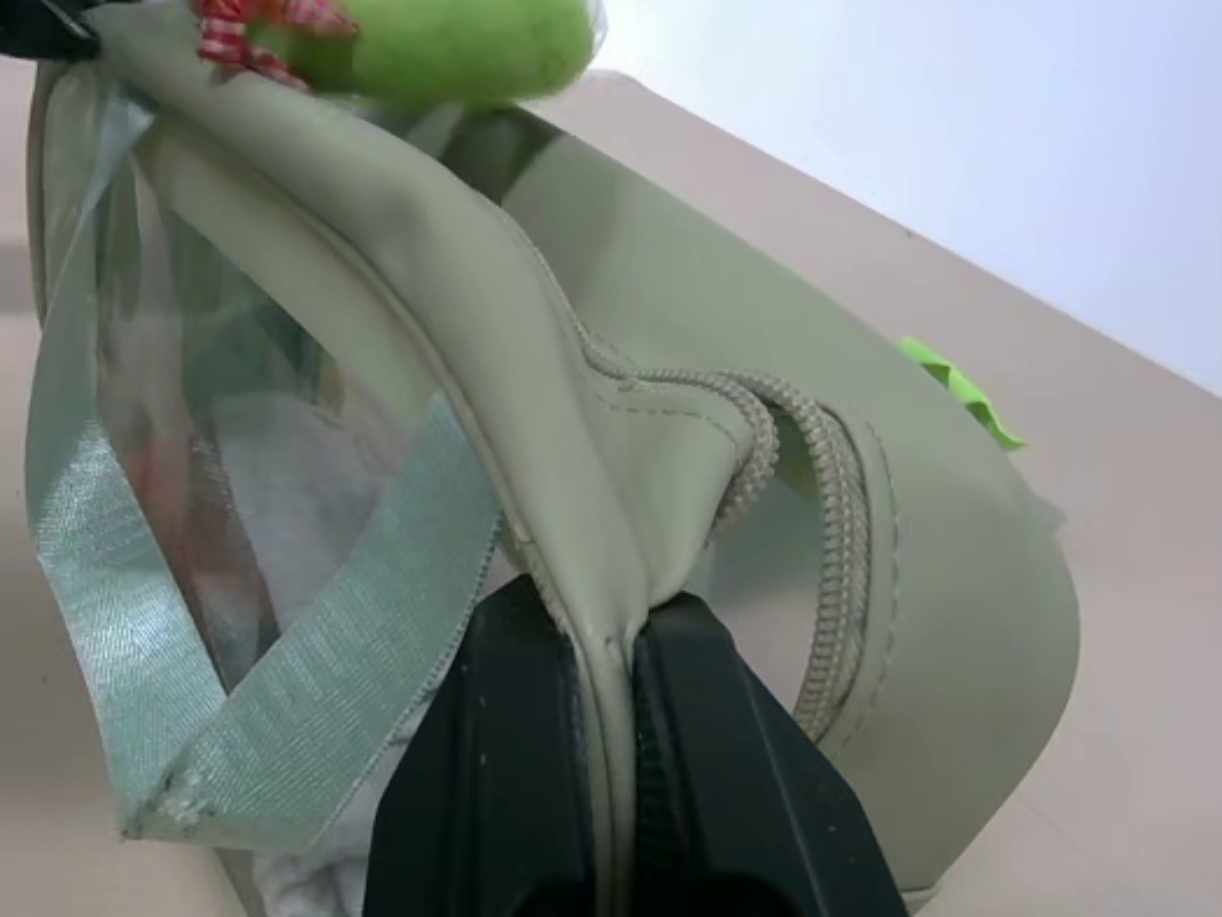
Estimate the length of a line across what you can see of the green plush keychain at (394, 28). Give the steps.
Actual size ~ 7.1 cm
Edge pixels: (204, 23), (596, 35)
Apparent size = sqrt((596 - 204)**2 + (35 - 23)**2) = 392 px
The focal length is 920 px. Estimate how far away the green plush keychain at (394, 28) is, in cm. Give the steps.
Distance from the camera = focal length * actual size / apparent size = 920 * 7.1 / 392 = 16.7 cm
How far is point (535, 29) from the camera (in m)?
0.165
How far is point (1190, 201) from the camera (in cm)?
49.9
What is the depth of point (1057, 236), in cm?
55.9
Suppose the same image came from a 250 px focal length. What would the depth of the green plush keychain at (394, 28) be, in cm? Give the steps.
Distance from the camera = focal length * actual size / apparent size = 250 * 7.1 / 392 = 4.5 cm
